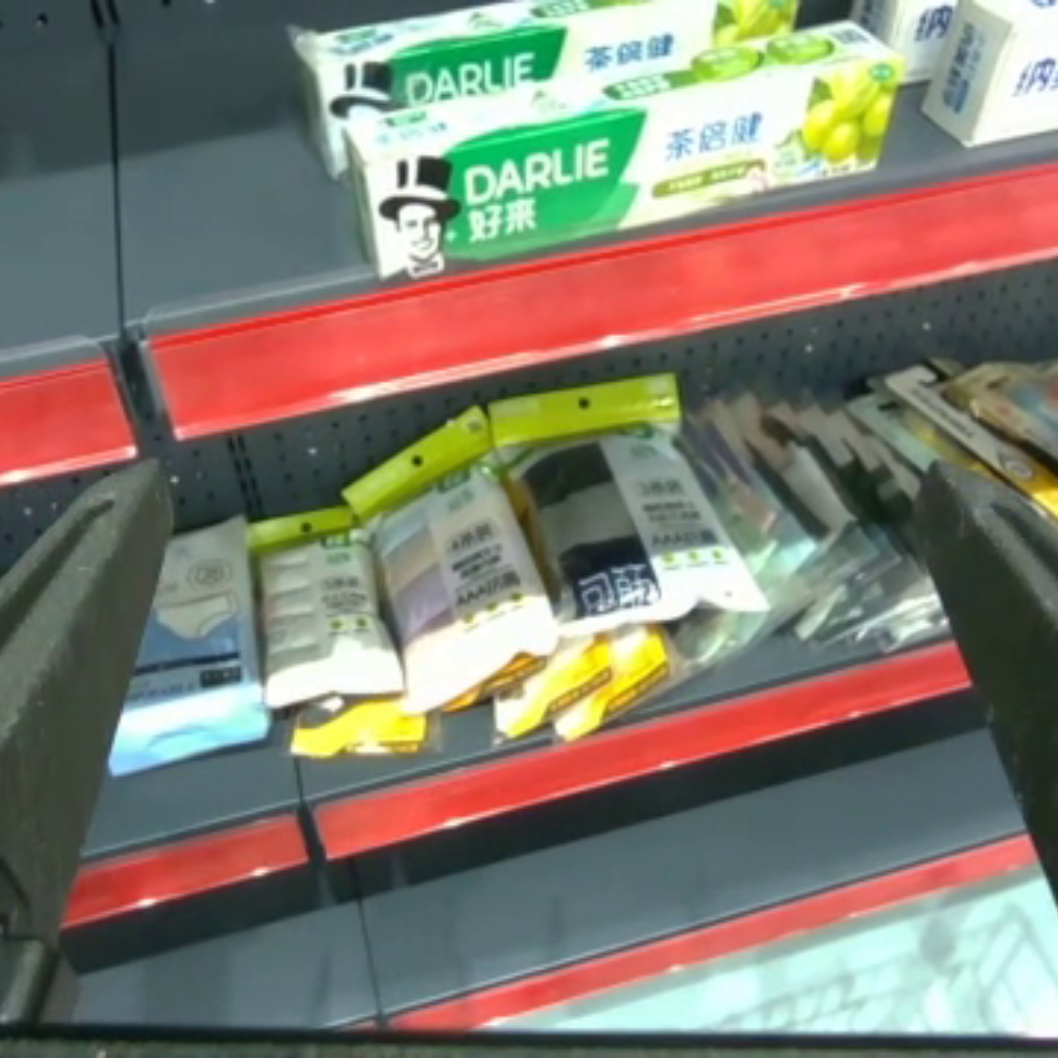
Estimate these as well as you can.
What would the coordinates of the white-green pack be in the camera's reference frame (x right, y down, z forward), in millimeters? Answer: (25, -134, 364)
